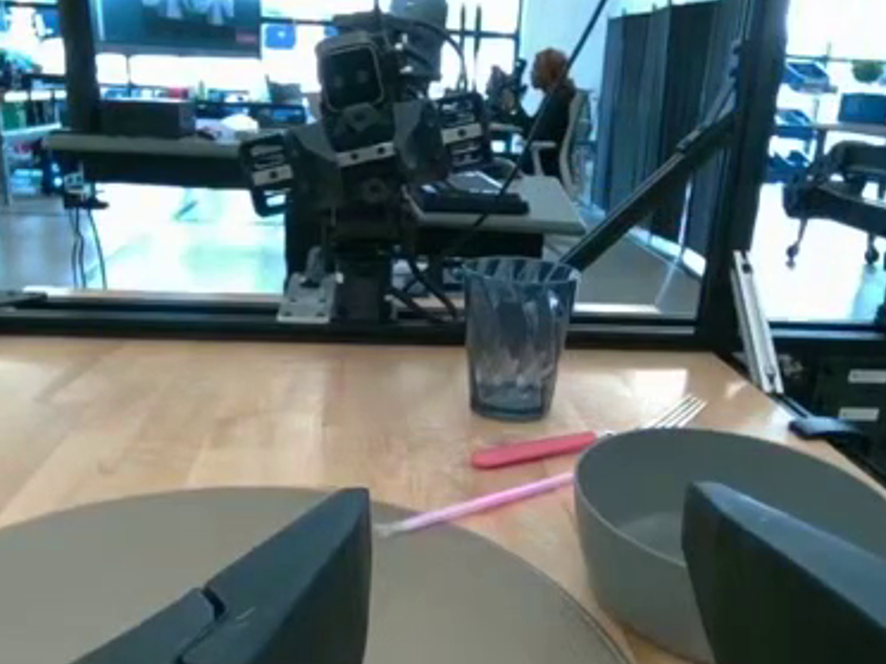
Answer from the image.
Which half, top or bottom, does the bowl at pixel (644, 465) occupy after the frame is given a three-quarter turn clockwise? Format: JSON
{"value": "top"}
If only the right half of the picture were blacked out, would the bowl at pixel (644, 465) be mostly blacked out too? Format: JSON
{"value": "yes"}
